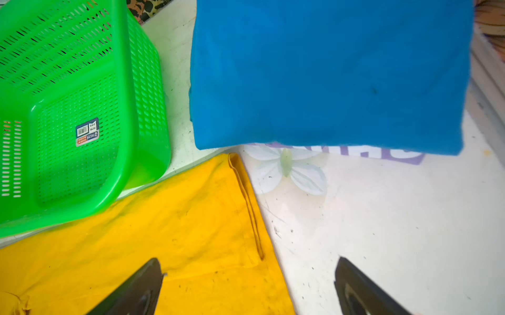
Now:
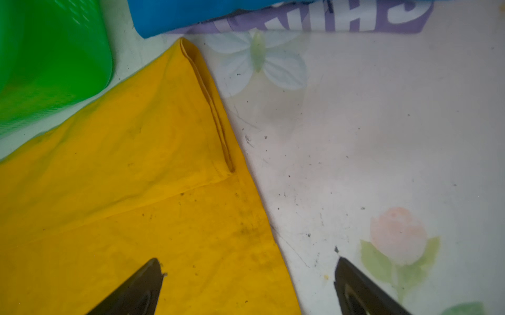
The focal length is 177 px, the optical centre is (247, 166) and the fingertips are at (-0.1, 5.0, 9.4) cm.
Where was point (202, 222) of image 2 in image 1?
[232, 301]
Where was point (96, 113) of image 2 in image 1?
[153, 196]
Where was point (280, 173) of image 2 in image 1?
[304, 264]
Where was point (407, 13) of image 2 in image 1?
[406, 153]
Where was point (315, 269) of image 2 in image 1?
out of view
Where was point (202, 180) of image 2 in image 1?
[235, 262]
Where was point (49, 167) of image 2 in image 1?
[107, 234]
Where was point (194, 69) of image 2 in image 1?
[236, 175]
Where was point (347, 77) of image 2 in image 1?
[361, 190]
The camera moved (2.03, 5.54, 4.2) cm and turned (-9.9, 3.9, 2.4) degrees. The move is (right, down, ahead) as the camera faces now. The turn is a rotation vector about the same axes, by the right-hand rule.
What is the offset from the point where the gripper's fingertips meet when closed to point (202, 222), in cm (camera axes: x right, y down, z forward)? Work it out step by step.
In image 1: (232, 301)
Lens distortion: small, but non-square pixels can throw off triangulation
Estimated depth ≈ 18.2 cm
Right of the camera ≈ -4.6 cm
Down from the camera ≈ 5.4 cm
Offset = (right, down, depth) − fingertips = (-4.6, 5.4, 18.2) − (-0.1, 5.0, 9.4) = (-4.5, 0.4, 8.8) cm
If I closed now, would that point be between the fingertips? no
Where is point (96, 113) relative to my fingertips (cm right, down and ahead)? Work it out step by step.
In image 1: (153, 196)
Lens distortion: small, but non-square pixels can throw off triangulation
Estimated depth ≈ 19.6 cm
Right of the camera ≈ -16.8 cm
Down from the camera ≈ -5.6 cm
Offset = (right, down, depth) − fingertips = (-16.8, -5.6, 19.6) − (-0.1, 5.0, 9.4) = (-16.7, -10.6, 10.2) cm
If I closed now, would that point be between the fingertips? no
